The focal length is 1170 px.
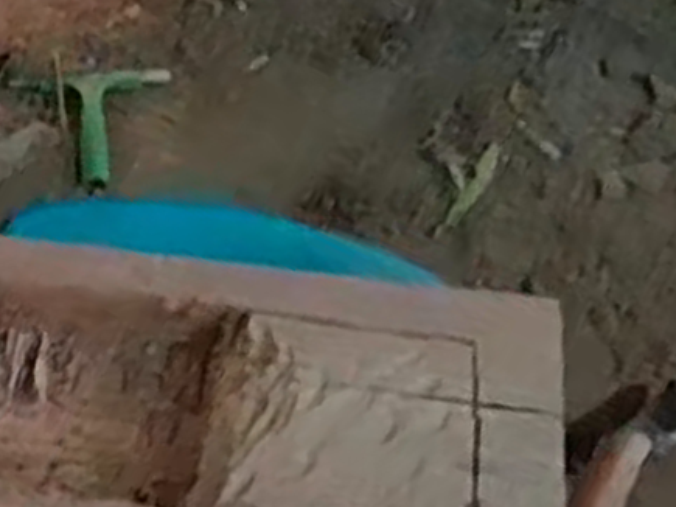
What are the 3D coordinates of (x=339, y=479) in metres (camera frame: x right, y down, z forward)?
(0.000, 0.083, 0.433)

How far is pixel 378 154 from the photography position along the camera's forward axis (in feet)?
3.75

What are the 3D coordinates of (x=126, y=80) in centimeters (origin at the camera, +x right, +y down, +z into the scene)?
(-20.7, -16.9, 113.4)

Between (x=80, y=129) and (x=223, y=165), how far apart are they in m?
0.14

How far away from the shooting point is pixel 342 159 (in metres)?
1.14

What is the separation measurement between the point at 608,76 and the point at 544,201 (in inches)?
6.71

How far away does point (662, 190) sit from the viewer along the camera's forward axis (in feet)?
3.85

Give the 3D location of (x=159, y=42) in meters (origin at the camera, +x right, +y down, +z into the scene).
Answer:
(-0.178, -0.209, 1.161)

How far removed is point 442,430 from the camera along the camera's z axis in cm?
44.9

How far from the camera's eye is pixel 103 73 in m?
1.13

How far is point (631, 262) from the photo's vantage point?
1129mm

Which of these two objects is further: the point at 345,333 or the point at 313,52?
the point at 313,52

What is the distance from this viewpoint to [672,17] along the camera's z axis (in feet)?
4.21

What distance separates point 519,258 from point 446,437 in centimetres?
68.5

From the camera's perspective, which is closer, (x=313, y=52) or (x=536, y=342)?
(x=536, y=342)

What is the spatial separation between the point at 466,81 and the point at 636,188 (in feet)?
0.63

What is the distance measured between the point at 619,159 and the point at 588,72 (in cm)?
10.4

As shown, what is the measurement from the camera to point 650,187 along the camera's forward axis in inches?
46.24

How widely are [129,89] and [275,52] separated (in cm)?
15.5

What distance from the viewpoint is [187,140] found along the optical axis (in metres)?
1.12
